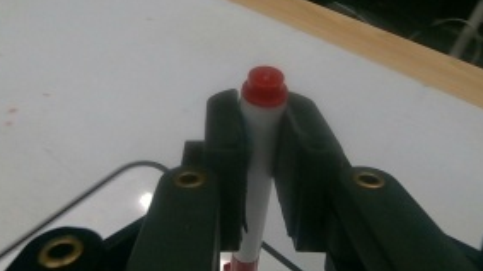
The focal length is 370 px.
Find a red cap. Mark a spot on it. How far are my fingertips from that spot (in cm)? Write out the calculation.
Where the fingertips would meet: at (255, 133), depth ≈ 11.2 cm
Red cap: at (263, 87), depth ≈ 8.9 cm
Forward = object depth − fingertip depth = 8.9 − 11.2 = -2.3 cm
Right of the fingertips ≈ 0.0 cm
Down from the fingertips ≈ -1.2 cm
Straight-line distance = √(forward² + right² + down²) = √((-2.3)² + 0.0² + (-1.2)²) = 2.6 cm
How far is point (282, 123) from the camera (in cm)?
9.3
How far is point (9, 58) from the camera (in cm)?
28.4
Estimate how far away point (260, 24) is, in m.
0.348
